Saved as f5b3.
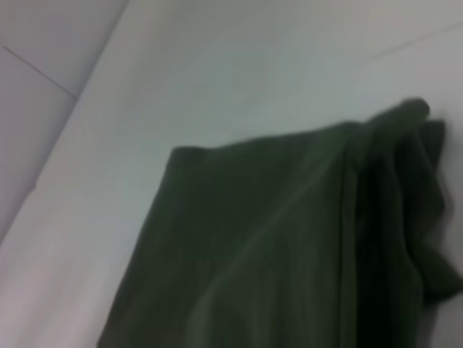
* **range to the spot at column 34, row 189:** 83 cm
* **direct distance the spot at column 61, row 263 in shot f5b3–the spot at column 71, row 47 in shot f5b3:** 57 cm
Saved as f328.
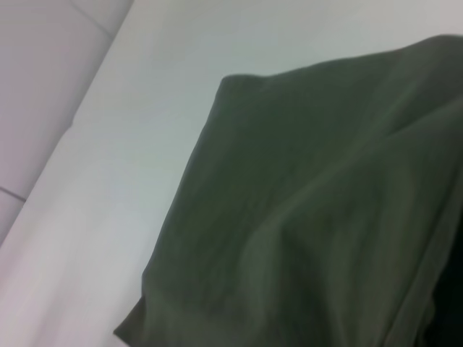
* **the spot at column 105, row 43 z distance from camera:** 93 cm
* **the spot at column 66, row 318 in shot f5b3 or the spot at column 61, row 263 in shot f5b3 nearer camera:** The spot at column 66, row 318 in shot f5b3
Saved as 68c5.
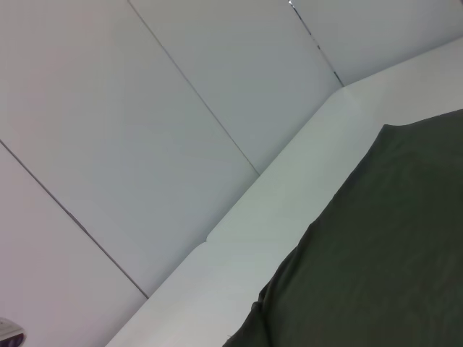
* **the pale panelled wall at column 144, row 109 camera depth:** 93 cm
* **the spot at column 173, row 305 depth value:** 78 cm
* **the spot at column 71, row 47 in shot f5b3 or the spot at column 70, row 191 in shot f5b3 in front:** The spot at column 70, row 191 in shot f5b3
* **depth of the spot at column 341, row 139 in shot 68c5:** 89 cm
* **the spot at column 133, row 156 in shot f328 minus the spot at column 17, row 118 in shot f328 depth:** -24 cm
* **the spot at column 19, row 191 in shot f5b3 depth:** 86 cm
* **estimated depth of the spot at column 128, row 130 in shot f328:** 63 cm
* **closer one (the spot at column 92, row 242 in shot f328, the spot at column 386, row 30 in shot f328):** The spot at column 386, row 30 in shot f328
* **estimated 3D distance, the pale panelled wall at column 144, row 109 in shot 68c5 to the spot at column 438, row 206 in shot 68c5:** 62 cm
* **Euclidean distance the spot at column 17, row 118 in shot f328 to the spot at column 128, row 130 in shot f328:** 31 cm
